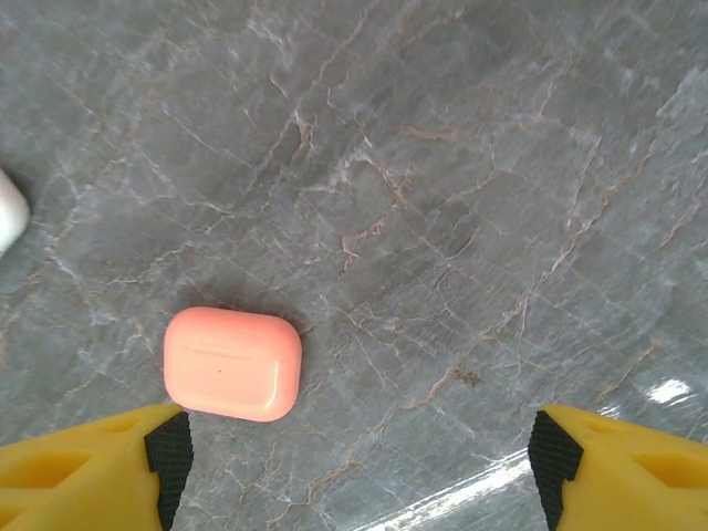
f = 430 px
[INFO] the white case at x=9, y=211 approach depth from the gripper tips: 11.8 cm.
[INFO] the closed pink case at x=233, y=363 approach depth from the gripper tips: 7.0 cm.
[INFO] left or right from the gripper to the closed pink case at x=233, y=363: Left.
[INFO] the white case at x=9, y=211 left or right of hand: Left.
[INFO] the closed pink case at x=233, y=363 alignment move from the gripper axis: Left by 5.1 cm, then down by 4.1 cm.
